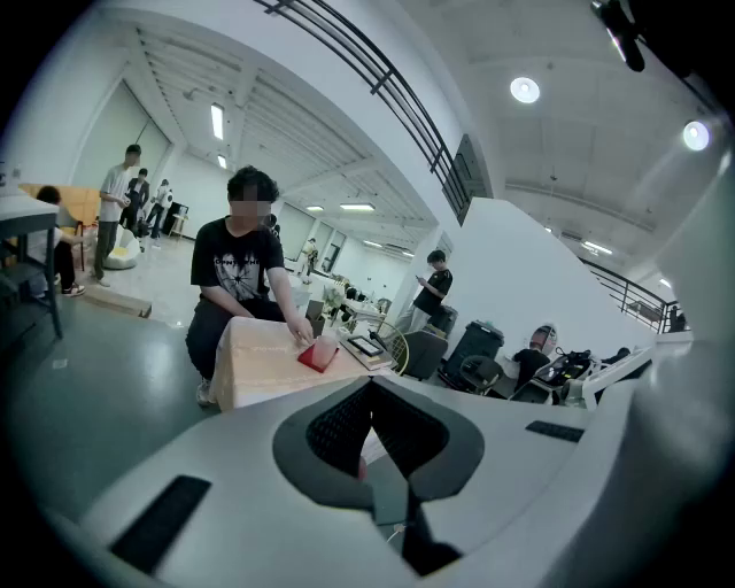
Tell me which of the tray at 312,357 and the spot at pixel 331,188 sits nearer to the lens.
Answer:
tray at 312,357
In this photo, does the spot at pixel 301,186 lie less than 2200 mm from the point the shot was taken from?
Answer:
no
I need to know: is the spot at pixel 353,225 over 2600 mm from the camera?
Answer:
yes
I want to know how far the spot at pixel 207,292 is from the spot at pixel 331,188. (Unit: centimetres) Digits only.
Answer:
386.6
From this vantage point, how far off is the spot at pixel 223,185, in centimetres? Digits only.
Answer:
341.6
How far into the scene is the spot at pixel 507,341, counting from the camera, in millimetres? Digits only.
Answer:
2351
